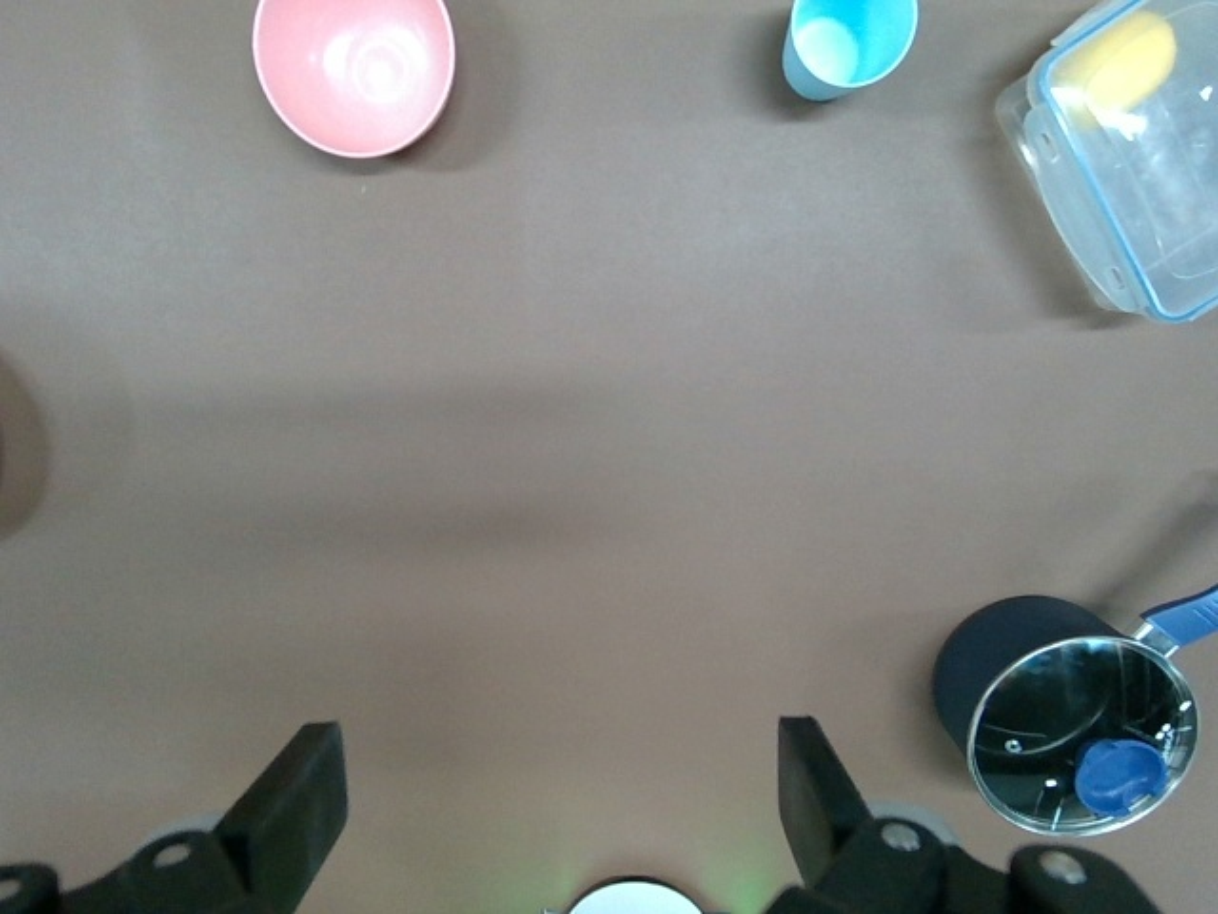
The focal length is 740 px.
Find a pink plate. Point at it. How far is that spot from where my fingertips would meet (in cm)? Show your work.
Where the fingertips would meet: pixel (565, 728), depth: about 16.4 cm
Pink plate: pixel (353, 71), depth: about 53.8 cm
Ahead = object depth - fingertip depth = 53.8 - 16.4 = 37.4 cm
Right of the fingertips: about -18.1 cm
Down from the fingertips: about -34.6 cm
Total distance = sqrt(ahead^2 + right^2 + down^2) = sqrt(37.4^2 + (-18.1)^2 + (-34.6)^2) = 54.1 cm
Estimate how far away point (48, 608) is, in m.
0.65
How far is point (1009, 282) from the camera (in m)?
0.56
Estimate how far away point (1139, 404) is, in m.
0.58
